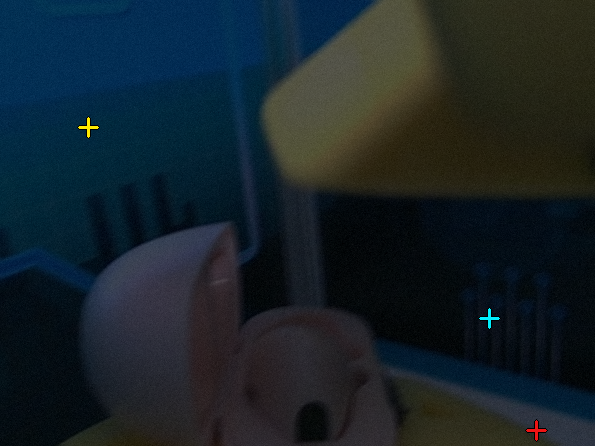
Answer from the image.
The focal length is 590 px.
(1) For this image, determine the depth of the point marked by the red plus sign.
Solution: approx. 64.8 cm
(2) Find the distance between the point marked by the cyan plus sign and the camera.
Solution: approx. 76.5 cm
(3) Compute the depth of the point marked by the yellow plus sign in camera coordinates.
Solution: approx. 61.1 cm
